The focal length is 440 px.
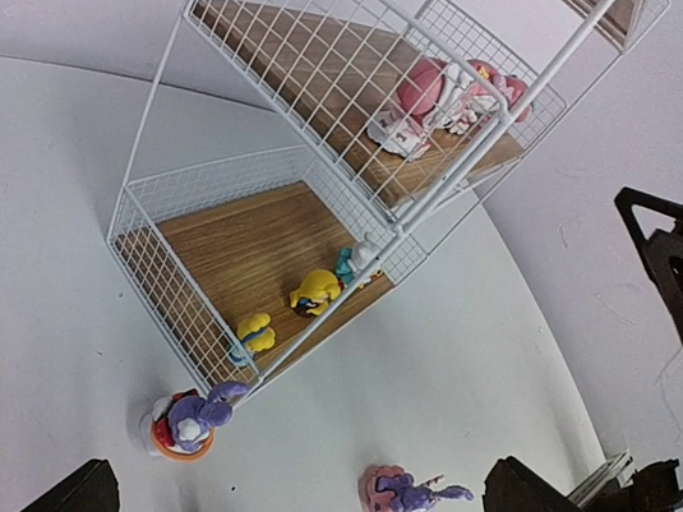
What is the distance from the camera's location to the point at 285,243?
1.635ft

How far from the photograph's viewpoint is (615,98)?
747 millimetres

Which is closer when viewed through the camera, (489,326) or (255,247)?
(255,247)

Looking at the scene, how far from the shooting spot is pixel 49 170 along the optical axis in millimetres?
381

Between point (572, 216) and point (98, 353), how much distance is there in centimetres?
87.2

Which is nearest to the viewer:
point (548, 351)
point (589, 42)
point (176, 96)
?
point (176, 96)

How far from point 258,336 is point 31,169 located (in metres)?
0.302

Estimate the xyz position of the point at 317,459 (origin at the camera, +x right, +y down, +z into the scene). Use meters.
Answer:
(-0.020, 0.184, 0.366)

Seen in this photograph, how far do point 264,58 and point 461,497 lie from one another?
36.2 centimetres

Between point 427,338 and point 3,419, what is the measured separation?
0.483 m

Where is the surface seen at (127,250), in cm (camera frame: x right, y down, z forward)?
(-20.1, -0.6, 37.5)

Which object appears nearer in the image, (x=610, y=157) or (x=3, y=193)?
(x=3, y=193)

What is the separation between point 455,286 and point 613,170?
441 millimetres

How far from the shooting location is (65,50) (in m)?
0.499

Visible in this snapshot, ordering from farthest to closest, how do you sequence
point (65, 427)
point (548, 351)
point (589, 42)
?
point (589, 42) → point (548, 351) → point (65, 427)

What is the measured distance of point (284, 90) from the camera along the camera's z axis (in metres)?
0.213

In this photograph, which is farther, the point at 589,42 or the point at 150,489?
the point at 589,42

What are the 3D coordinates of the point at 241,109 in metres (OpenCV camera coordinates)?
(-0.154, -0.233, 0.649)

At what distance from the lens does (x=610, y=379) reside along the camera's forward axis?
0.715m

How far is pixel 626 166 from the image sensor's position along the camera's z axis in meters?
0.734

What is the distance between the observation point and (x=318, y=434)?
383mm

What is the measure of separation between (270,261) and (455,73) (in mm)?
318

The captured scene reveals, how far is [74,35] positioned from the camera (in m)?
0.487
